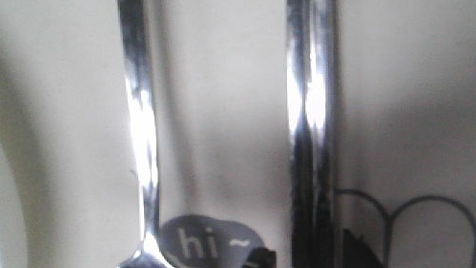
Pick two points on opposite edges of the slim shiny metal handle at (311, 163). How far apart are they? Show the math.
Actual span ≈ 1.1 cm
Endpoints: (291, 163), (332, 163)
Span in pixels = 332 - 291 = 41 px
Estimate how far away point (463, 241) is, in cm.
12.1
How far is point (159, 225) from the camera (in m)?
0.139
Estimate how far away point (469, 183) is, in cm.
11.6
